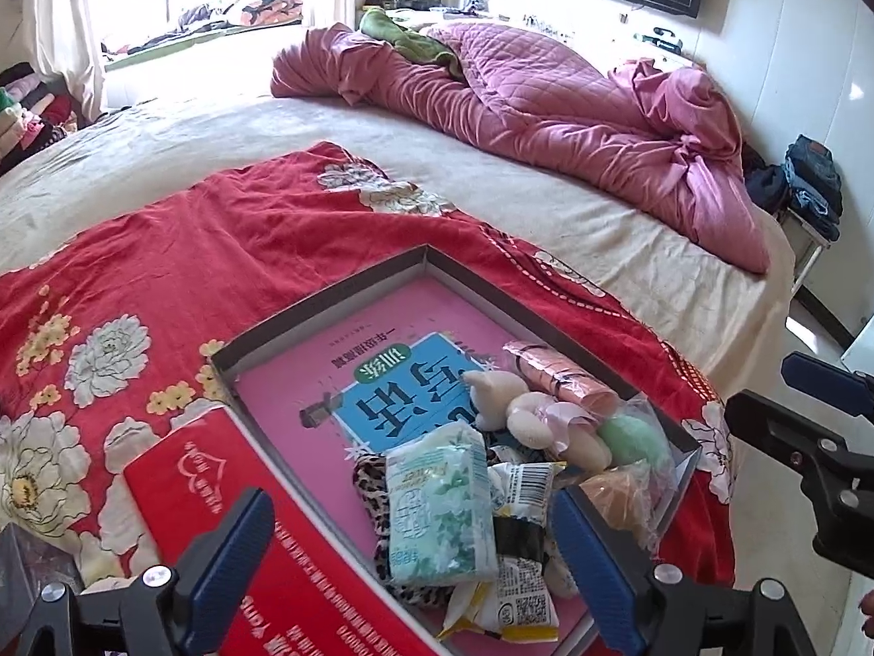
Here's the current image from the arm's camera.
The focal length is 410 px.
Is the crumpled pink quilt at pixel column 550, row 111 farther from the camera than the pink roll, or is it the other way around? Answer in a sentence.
Between the crumpled pink quilt and the pink roll, the one lying at greater depth is the crumpled pink quilt.
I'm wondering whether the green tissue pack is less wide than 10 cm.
Yes
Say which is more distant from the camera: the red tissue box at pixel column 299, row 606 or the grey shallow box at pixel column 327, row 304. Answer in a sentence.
For the red tissue box at pixel column 299, row 606 versus the grey shallow box at pixel column 327, row 304, the deeper object is the grey shallow box.
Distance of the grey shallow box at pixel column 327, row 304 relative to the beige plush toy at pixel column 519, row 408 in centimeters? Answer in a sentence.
Taking depth into account, the beige plush toy and the grey shallow box at pixel column 327, row 304 are 18.0 cm apart.
